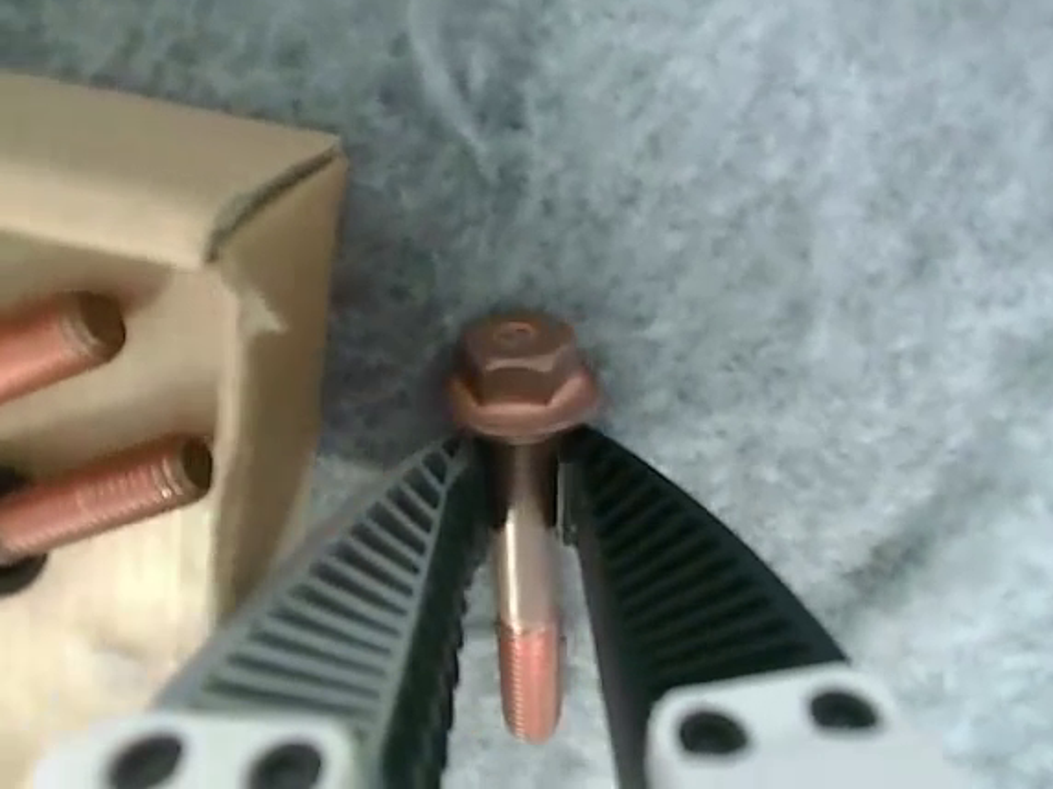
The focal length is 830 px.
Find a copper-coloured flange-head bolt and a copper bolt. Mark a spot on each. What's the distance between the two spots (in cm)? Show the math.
Copper-coloured flange-head bolt: at (521, 385), depth ~ 11.1 cm
Copper bolt: at (63, 337), depth ~ 11.2 cm
Gap across the image ~ 6.2 cm
Depth gap = 11.2 - 11.1 = 0.1 cm
Straight-line distance = sqrt(gap across the image**2 + depth gap**2) = sqrt(6.2**2 + 0.1**2) = 6.2 cm
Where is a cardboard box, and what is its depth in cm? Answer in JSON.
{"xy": [190, 214], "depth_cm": 8.8}
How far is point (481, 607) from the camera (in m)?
0.14
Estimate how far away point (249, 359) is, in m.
0.10
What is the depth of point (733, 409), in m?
0.13
